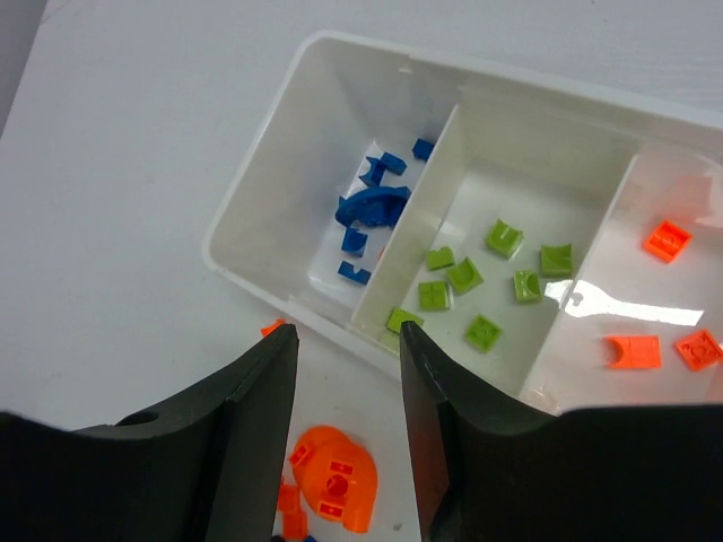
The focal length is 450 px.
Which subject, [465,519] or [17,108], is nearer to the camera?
[465,519]

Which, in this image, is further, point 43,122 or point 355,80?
point 43,122

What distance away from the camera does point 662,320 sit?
23.0 cm

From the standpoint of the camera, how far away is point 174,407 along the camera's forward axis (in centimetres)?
8.1

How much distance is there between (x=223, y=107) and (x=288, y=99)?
164mm

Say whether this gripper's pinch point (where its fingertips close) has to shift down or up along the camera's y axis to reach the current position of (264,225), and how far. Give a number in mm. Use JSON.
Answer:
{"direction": "up", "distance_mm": 48}

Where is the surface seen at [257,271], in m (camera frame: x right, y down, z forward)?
(-0.064, -0.002, 0.267)

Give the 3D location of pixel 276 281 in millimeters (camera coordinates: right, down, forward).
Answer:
(-56, 5, 285)

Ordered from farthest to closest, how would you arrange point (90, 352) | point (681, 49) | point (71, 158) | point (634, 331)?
1. point (71, 158)
2. point (90, 352)
3. point (681, 49)
4. point (634, 331)

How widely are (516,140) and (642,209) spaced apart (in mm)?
76

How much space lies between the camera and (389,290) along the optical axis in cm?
25.2

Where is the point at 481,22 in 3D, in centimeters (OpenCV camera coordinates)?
(8.2, -17.4, 30.6)

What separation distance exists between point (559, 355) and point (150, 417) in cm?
22.4

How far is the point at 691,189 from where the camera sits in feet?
0.646

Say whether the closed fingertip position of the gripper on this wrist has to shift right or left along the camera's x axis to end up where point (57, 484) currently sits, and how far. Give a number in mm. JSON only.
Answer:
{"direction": "left", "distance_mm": 21}

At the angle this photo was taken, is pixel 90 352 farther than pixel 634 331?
Yes

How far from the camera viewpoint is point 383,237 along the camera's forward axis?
29.8 cm

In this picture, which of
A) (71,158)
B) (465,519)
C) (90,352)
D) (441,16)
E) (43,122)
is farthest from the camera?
(43,122)

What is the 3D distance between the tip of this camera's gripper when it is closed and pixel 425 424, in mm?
69

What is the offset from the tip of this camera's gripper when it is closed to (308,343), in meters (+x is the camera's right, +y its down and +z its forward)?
(-0.032, 0.029, 0.159)

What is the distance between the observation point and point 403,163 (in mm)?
297

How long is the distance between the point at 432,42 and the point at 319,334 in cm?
22.2

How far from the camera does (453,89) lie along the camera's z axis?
0.722 ft

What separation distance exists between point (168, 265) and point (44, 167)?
21.7 centimetres

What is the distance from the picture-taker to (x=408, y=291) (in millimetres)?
280

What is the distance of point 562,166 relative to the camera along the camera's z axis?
0.774ft

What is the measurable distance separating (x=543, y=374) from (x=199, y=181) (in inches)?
11.82
